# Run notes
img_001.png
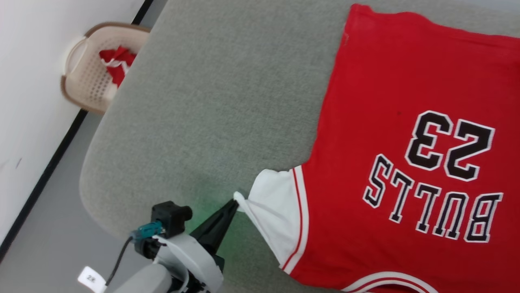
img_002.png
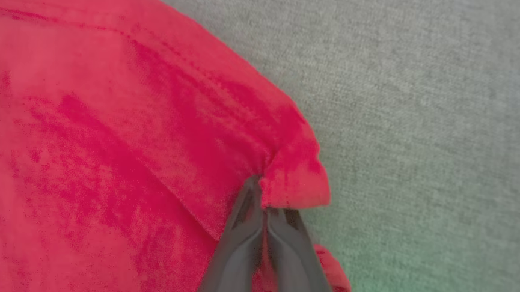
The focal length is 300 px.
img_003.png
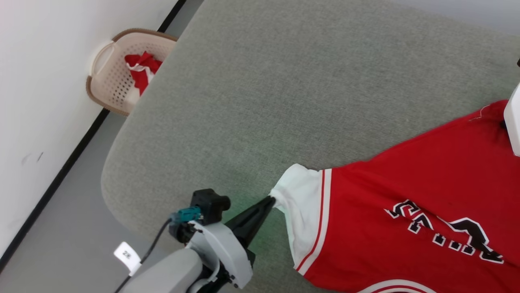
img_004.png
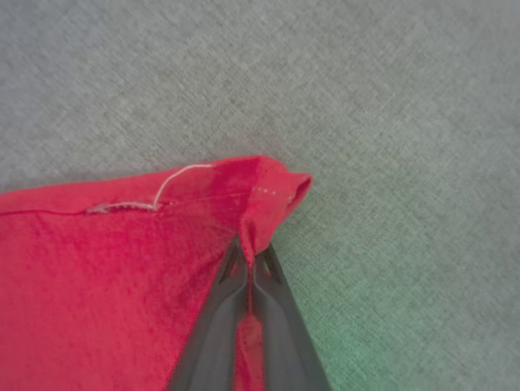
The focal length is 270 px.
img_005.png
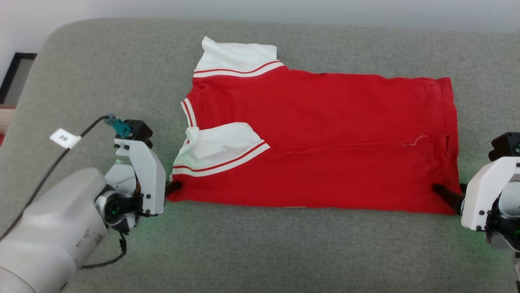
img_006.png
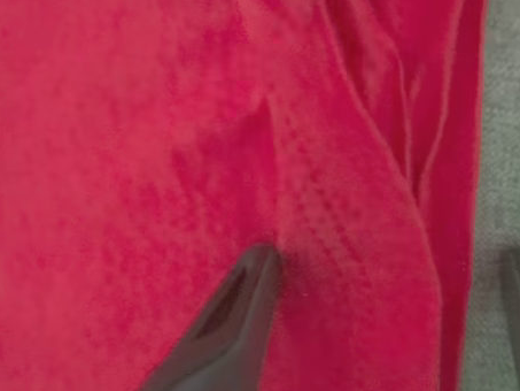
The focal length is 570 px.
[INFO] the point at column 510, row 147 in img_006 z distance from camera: 8 cm.
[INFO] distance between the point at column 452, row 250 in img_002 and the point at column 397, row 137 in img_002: 5 cm.
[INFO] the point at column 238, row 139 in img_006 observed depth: 10 cm.
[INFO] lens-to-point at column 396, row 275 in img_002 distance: 11 cm.
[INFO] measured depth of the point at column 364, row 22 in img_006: 9 cm.
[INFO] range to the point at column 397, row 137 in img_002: 12 cm.
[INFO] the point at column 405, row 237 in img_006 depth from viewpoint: 9 cm.
